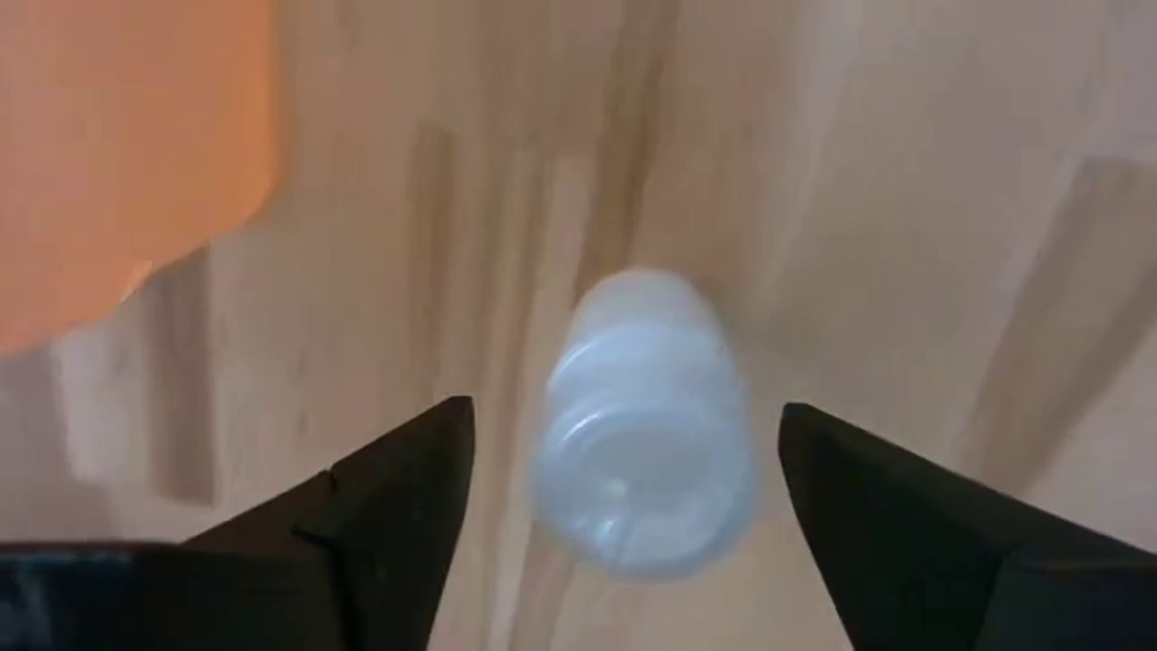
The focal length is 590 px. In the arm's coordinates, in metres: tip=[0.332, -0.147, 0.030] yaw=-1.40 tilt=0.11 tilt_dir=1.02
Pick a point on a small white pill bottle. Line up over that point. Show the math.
Small white pill bottle: at (644, 434)
Spot straight below the gripper: (637, 431)
Gap right in the image ≈ 0.000 m
Gap up in the image ≈ 0.012 m
Image right, in the arm's axes = (cos(yaw), sin(yaw)) = (cos(-1.40), sin(-1.40)) = (0.170, -0.985)
Image up, in the arm's axes = (-sin(yaw), cos(yaw)) = (0.985, 0.170)
Move = gap right * image right + gap up * image up = 0.000 * (0.170, -0.985) + 0.012 * (0.985, 0.170) = (0.012, 0.002) m
Goal = tip + move = (0.332, -0.147) + (0.012, 0.002) = (0.344, -0.145) m
Length of the move = sqrt(0.012^2 + 0.002^2) = 0.012 m
Lined up to begin with (within 0.02 m)? 0.012 < 0.02, so yes
